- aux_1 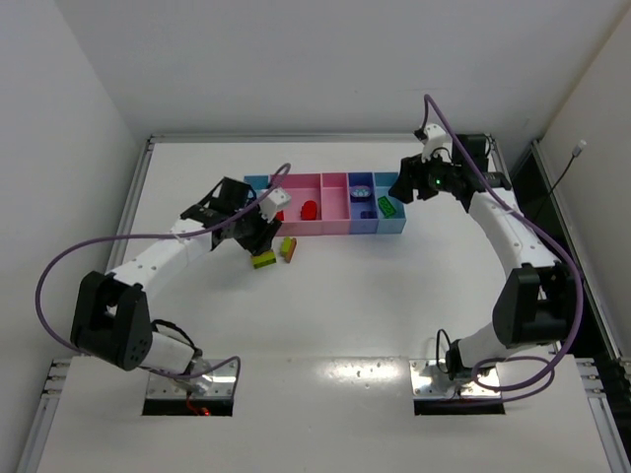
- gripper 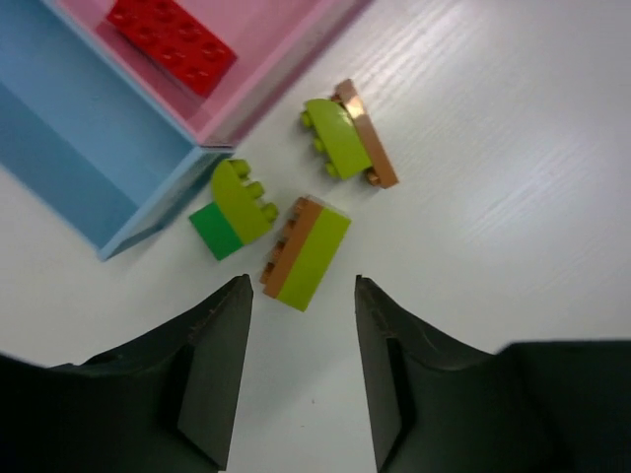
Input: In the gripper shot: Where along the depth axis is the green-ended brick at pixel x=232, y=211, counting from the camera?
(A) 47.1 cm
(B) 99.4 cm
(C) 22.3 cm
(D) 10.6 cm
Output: (C) 22.3 cm
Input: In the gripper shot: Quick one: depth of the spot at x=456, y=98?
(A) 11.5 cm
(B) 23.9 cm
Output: (B) 23.9 cm
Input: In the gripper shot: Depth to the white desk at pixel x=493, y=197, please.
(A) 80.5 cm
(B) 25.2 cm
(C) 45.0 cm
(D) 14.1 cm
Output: (B) 25.2 cm
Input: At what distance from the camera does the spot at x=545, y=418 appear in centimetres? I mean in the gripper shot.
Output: 3.2 cm
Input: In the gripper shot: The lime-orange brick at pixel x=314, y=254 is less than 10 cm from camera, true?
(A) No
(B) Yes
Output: (A) No
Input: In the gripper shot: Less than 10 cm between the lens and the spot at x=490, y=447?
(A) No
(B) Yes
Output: (B) Yes
